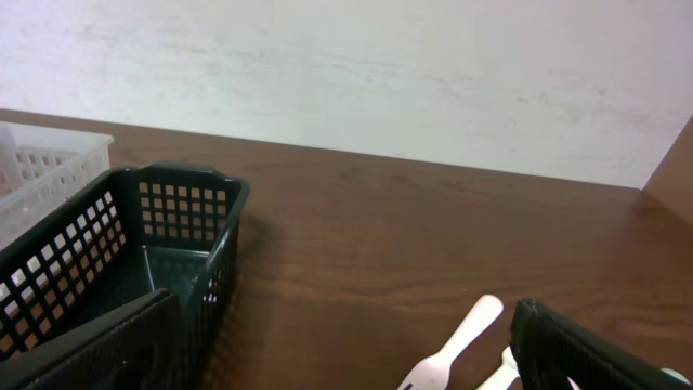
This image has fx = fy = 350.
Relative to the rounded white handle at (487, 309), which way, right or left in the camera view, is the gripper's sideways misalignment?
left
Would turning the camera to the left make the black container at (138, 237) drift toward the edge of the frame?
no
